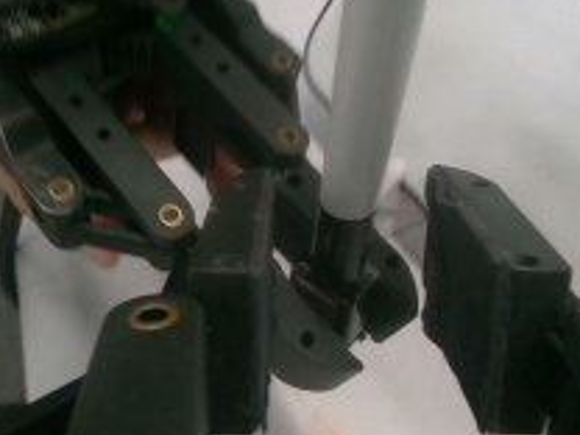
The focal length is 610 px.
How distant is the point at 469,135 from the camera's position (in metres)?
0.24

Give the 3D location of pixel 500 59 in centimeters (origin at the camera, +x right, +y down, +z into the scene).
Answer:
(8.4, -6.3, 23.9)

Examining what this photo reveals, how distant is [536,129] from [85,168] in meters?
0.16

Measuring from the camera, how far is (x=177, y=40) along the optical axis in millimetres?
148

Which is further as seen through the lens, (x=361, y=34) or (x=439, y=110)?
(x=439, y=110)

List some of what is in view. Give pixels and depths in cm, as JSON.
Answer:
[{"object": "white barrel", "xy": [388, 18], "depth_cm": 7.4}]

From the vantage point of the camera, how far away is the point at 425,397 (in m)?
0.23

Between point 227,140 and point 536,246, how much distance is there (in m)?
0.10

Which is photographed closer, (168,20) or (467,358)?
(467,358)

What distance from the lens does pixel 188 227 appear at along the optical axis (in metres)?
0.13

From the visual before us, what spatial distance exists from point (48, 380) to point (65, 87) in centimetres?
18.7

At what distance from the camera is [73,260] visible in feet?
1.07

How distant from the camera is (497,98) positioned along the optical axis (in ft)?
0.77

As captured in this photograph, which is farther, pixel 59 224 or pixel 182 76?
pixel 182 76

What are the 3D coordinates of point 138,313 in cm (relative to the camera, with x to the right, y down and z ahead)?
(-1.7, 1.1, 6.9)

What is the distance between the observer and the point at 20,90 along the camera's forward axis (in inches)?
5.29

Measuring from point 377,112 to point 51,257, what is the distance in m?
0.29

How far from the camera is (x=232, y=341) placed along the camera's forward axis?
7.2 centimetres
